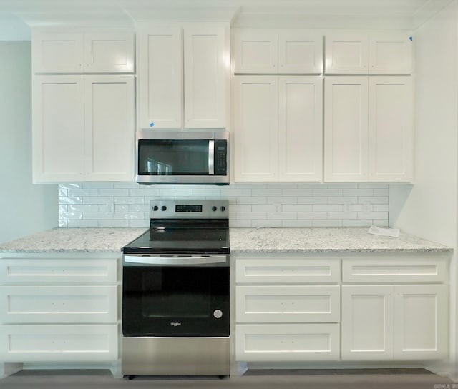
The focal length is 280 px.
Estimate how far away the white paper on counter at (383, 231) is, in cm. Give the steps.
Opposite edges: (368, 229), (399, 233)
Actual size ≈ 25.6 cm
Size in the image = √((399 − 368)² + (233 − 229)²) = 31 px
Depth = focal length × actual size / size in the image = 280 × 25.6 / 31 = 231.2 cm
